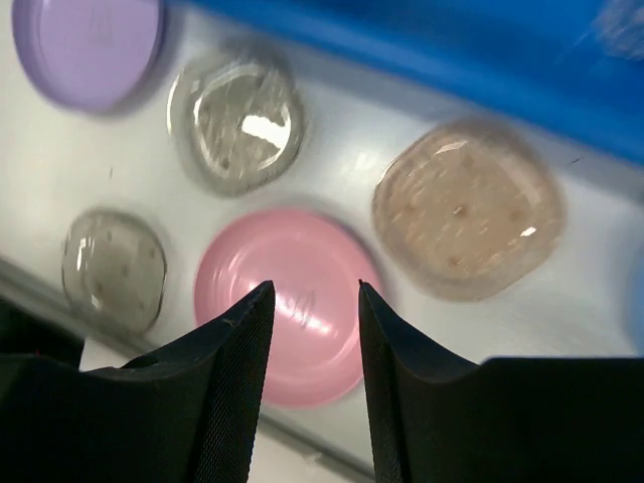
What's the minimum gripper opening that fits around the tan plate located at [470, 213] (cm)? 14.4
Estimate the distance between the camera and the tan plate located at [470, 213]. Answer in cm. 34.1
